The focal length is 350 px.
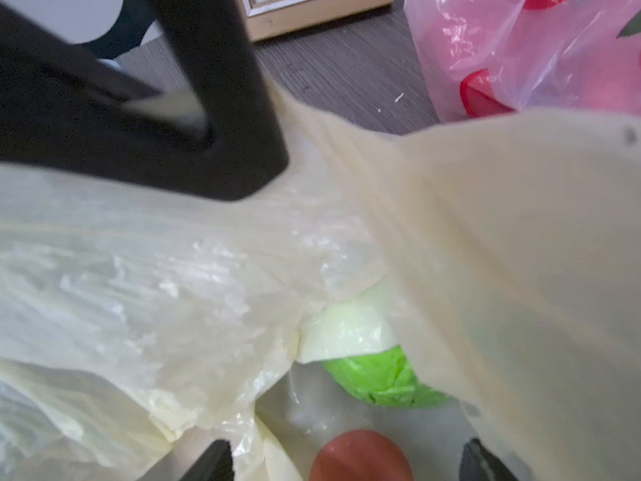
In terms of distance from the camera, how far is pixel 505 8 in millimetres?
159

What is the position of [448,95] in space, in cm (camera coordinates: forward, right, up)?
(20.2, 7.6, 8.0)

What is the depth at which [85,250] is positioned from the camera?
7.7 cm

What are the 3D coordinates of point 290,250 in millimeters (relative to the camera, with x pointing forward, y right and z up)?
(85, -7, -2)

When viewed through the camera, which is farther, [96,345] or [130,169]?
[96,345]

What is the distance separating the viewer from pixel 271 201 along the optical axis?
7.6cm

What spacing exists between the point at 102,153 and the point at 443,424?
14.6 centimetres

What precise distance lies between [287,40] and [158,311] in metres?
0.31

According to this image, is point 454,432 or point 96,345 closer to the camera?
point 96,345

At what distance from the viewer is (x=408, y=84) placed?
10.34 inches

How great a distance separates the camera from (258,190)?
6.9 centimetres

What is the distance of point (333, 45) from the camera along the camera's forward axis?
0.31 m

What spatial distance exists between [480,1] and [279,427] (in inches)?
8.28

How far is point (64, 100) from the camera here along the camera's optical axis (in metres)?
0.06

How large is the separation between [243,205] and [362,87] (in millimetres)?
229

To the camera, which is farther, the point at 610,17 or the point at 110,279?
the point at 610,17

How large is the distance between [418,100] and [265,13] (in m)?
0.15

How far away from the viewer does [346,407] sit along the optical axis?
0.15 metres

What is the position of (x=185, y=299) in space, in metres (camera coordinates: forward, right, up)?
(0.089, -0.032, -0.014)

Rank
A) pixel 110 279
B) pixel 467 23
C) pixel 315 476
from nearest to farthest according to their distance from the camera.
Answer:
pixel 110 279 → pixel 315 476 → pixel 467 23

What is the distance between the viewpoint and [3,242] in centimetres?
7.4

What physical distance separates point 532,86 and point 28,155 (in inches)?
7.30

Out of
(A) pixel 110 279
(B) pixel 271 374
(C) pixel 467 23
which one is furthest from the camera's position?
(C) pixel 467 23
